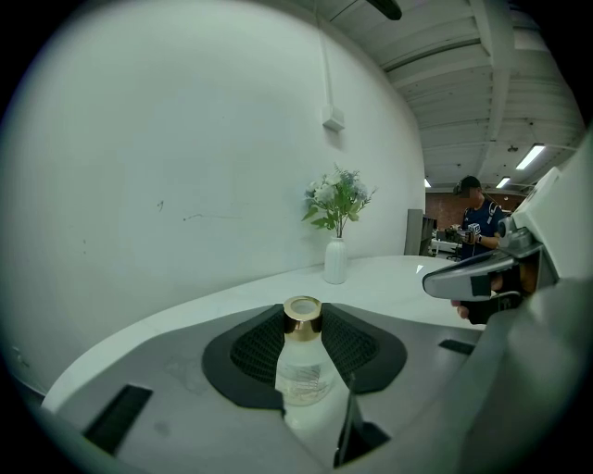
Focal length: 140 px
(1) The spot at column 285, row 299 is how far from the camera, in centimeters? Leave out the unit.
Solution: 28.7
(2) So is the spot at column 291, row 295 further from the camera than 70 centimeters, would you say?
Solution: No.
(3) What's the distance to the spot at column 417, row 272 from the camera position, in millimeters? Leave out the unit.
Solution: 396
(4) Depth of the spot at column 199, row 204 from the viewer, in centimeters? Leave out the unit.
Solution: 28.2
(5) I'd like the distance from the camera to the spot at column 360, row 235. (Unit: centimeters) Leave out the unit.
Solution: 62.8
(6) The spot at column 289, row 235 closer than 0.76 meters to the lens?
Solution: Yes.
